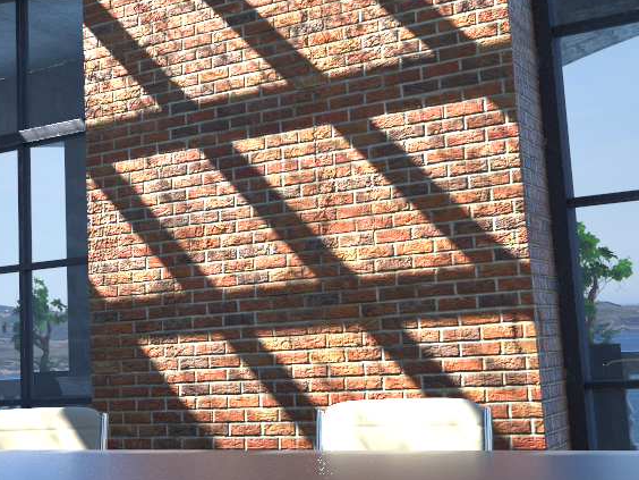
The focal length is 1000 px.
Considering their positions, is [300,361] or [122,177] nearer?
[300,361]

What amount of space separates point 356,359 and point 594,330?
1.08 metres

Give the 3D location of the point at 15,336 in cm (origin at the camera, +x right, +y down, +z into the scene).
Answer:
(-192, 61, 630)

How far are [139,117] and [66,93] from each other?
1.14m

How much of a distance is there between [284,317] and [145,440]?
40.8 inches

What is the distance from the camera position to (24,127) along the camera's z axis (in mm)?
6374

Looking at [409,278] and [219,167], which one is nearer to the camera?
[409,278]

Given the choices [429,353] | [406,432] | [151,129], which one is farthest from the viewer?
[151,129]

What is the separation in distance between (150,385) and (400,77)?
79.6 inches

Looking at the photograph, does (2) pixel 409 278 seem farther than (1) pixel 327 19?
No

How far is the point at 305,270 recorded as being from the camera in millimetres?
4786

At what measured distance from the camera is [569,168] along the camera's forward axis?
470 centimetres

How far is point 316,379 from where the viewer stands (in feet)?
15.5

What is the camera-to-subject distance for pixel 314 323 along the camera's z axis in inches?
187

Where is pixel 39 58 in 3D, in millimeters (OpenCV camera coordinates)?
(-1803, -1165, 6378)

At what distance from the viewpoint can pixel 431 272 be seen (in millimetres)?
4482

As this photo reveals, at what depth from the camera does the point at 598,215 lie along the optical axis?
462 centimetres

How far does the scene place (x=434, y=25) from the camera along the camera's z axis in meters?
4.56

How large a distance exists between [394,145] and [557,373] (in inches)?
49.1

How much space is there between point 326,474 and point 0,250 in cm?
471

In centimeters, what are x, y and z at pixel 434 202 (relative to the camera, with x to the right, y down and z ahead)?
(51, -17, 449)

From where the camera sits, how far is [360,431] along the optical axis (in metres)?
3.01

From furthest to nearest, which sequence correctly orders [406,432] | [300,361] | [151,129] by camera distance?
[151,129], [300,361], [406,432]
